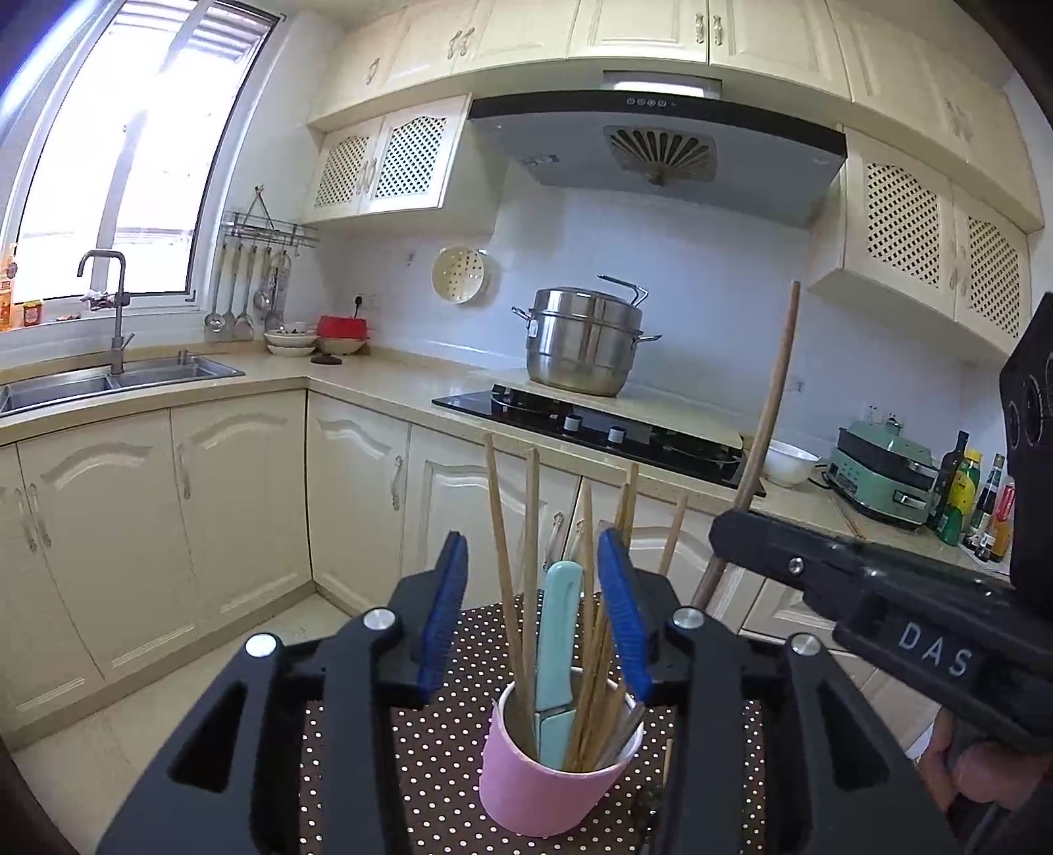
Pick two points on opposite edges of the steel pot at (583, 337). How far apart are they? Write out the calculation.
True size ≈ 28.0 cm
Edge pixels: (526, 356), (640, 326)
Size in pixels = sqrt((640 - 526)^2 + (356 - 326)^2) = 118 px
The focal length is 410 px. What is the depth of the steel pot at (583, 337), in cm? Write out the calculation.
Depth = focal length * true size / size in pixels = 410 * 28.0 / 118 = 97.3 cm
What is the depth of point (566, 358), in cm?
90.4
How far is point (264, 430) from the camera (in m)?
0.894
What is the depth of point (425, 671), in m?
0.069
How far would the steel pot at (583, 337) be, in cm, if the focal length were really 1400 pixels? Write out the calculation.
Depth = focal length * true size / size in pixels = 1400 * 28.0 / 118 = 332.2 cm
